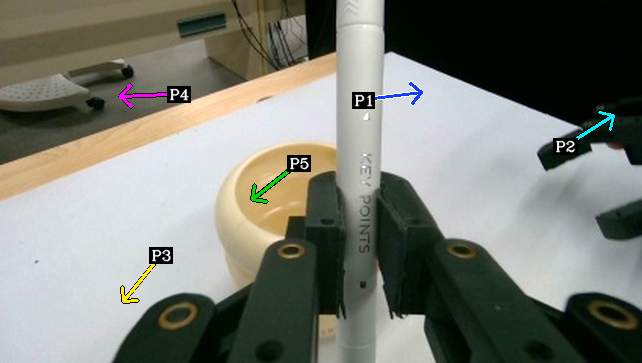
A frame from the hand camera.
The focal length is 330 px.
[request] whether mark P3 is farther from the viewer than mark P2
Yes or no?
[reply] No
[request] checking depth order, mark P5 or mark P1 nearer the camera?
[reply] Of mark P5 and mark P1, the shallower in depth is mark P5.
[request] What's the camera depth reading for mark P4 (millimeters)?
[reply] Relative to the camera, mark P4 sits at a depth of 1603 mm.
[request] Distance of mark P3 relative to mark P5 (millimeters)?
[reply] Measured point to point, mark P5 and mark P3 are 127 mm apart.
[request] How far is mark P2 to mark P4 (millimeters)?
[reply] Measured point to point, mark P2 and mark P4 are 1849 mm apart.
